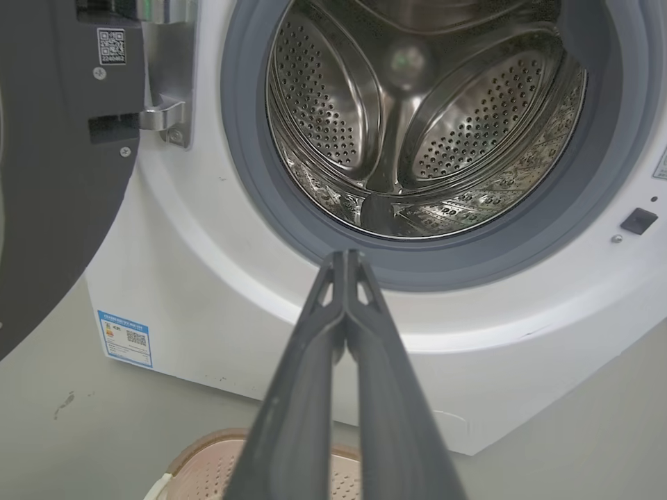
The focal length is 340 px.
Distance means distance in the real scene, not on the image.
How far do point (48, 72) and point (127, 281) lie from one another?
26.8 centimetres

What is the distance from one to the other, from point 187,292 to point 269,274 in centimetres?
9.6

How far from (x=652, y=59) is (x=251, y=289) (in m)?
0.402

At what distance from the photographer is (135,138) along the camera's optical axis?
0.841 ft

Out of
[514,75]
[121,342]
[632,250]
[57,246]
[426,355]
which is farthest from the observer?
[514,75]

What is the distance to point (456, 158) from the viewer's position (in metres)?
0.668

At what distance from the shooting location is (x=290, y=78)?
0.630 meters

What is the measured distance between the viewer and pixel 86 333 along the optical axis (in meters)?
0.575

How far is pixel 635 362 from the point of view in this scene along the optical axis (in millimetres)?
882

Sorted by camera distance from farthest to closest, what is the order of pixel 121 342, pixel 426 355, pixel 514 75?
pixel 514 75 → pixel 121 342 → pixel 426 355

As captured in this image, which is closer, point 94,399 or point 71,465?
point 71,465

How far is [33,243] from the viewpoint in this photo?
0.783 ft

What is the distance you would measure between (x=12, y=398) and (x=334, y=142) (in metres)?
0.644

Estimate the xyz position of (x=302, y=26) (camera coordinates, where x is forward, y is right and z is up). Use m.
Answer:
(0.569, -0.052, 0.378)

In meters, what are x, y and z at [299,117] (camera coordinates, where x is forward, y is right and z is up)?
(0.665, -0.065, 0.257)

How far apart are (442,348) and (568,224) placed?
0.631ft

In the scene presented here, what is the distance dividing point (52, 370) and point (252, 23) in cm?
57.1

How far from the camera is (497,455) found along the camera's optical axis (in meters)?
0.597

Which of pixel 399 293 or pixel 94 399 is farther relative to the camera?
pixel 94 399

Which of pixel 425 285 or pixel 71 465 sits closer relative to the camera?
pixel 425 285

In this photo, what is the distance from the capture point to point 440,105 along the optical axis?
60.7cm

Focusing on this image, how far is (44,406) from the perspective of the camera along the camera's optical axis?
487 mm

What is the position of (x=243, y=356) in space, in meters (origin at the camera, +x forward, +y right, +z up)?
(0.467, -0.119, -0.142)
